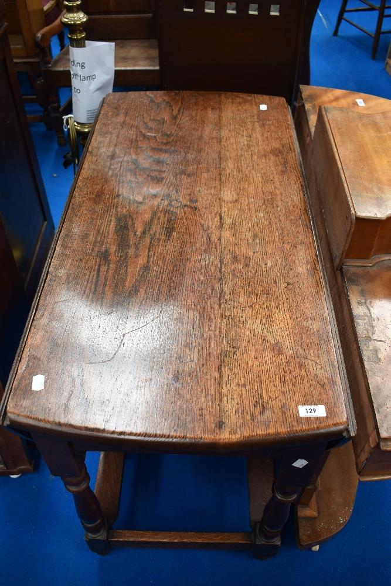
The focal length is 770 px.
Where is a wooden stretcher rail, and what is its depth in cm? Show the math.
Location: (179, 539)
Edge pixels: (108, 538), (252, 541)
Size in the image = sqrt((252 - 108)^2 + (541 - 538)^2) = 144 px
Actual size: about 36.4 cm
Depth = focal length * actual size / size in the image = 770 * 36.4 / 144 = 194.6 cm
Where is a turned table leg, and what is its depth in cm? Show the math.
Location: (77, 487)
Edge pixels: (48, 436), (107, 552)
Size in the image = sqrt((107 - 48)^2 + (552 - 436)^2) = 130 px
Actual size: about 28.6 cm
Depth = focal length * actual size / size in the image = 770 * 28.6 / 130 = 169.4 cm
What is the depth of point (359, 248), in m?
1.824
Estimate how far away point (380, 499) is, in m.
2.128
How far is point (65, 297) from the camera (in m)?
1.673
